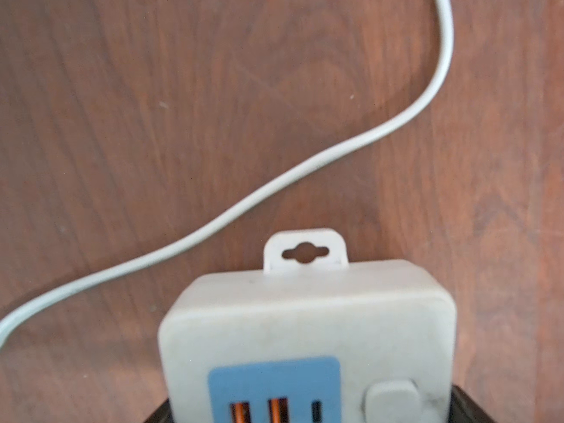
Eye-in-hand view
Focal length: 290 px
Relative to where the gripper currently aims, the white plug @ (309, 353) lies 0 cm left and 3 cm up.
